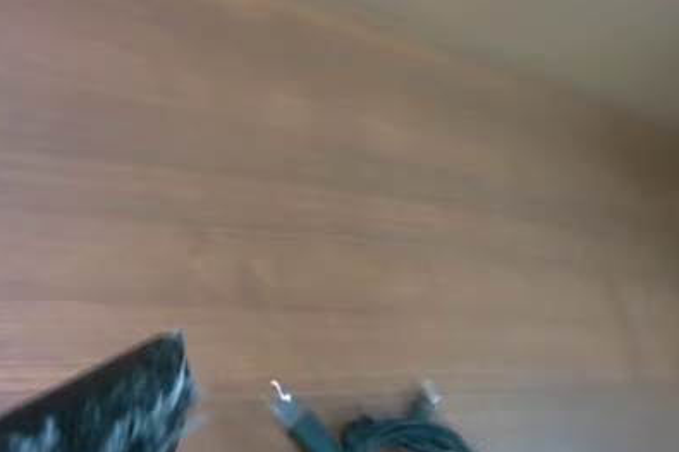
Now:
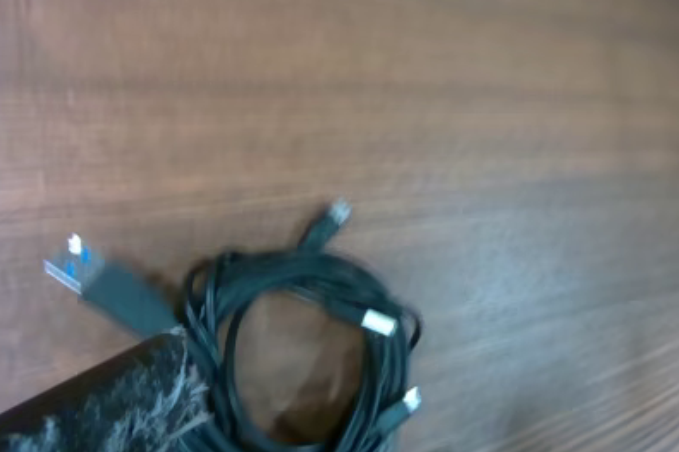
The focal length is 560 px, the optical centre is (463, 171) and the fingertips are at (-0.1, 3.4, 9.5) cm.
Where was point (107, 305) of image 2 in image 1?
[305, 438]
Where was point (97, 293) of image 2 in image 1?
[300, 428]
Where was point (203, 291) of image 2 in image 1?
[353, 442]
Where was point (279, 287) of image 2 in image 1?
[399, 446]
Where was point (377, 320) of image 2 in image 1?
out of view
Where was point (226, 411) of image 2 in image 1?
out of view
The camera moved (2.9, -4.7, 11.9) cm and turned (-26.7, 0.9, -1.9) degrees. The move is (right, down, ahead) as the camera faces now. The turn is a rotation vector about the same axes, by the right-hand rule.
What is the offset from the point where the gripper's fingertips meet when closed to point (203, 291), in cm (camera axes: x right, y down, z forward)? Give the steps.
In image 1: (353, 442)
Lens distortion: small
Corrected for the turn = (353, 442) rotated by (26.7, -0.9, 1.9) degrees = (351, 159)
Shift in x = 351 - 203 = 148 px
Pixels from centre = 351 - 463 = -112 px
Depth = (focal length * move right - pixels from centre * move ahead) / shift = (560 * 2.9 - (-112) * 11.9) / 148 = (1624 - (-1332.8)) / 148 = 2956.8 / 148 = 20.0 cm
Right of the camera = (x - centre x) * depth / focal length = (203 - 463) * 20.0 / 560 = -9.3 cm
Down from the camera = (y - centre y) * depth / focal length = (291 - 171) * 20.0 / 560 = 4.3 cm
Offset = (right, down, depth) - fingertips = (-9.3, 4.3, 20.0) - (-0.1, 3.4, 9.5) = (-9.2, 0.9, 10.5) cm
If I closed now, would that point be between the fingertips? no
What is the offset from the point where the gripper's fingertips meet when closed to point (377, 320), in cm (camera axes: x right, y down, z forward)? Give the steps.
In image 1: out of view, so can't triangulate
Depth by eye: about 23.3 cm
Right of the camera = (x - centre x) * depth / focal length = (377 - 463) * 23.3 / 560 = -3.6 cm
Down from the camera = (y - centre y) * depth / focal length = (320 - 171) * 23.3 / 560 = 6.2 cm
Offset = (right, down, depth) - fingertips = (-3.6, 6.2, 23.3) - (-0.1, 3.4, 9.5) = (-3.5, 2.8, 13.8) cm
If I closed now, would that point be between the fingertips? no
